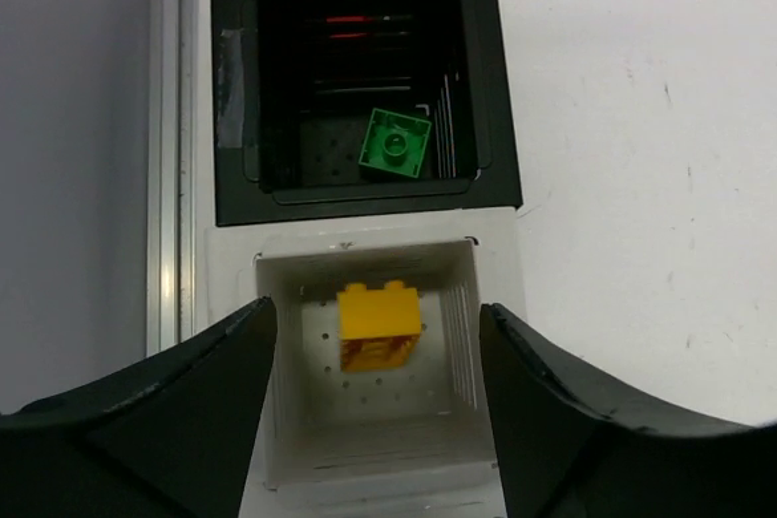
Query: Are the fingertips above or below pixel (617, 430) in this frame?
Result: Above.
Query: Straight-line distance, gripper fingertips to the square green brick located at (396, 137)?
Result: Approx. 14.8 centimeters.
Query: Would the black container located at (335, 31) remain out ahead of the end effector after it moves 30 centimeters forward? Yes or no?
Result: No.
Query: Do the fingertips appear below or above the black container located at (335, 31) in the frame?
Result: Below.
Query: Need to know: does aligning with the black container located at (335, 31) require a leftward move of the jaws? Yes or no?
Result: Yes.
